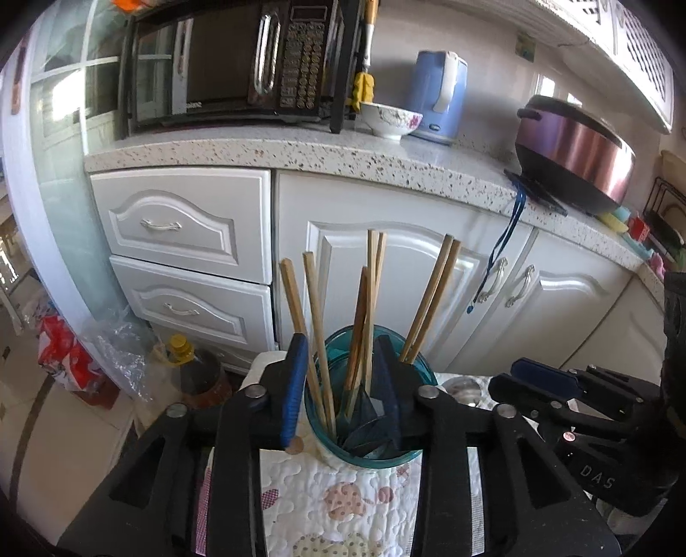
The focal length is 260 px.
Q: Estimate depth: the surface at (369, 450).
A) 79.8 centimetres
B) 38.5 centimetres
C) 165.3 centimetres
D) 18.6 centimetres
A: D) 18.6 centimetres
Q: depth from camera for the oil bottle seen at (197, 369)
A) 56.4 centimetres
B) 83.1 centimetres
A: A) 56.4 centimetres
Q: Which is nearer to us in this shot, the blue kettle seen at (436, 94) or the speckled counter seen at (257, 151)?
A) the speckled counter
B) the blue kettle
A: A) the speckled counter
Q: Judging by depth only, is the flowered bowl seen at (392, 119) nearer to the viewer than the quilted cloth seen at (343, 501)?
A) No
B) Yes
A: A) No
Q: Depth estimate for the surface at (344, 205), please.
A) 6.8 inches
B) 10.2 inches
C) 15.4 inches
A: C) 15.4 inches
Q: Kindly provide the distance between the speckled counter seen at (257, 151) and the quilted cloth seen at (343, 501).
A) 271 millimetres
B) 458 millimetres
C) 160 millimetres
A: B) 458 millimetres
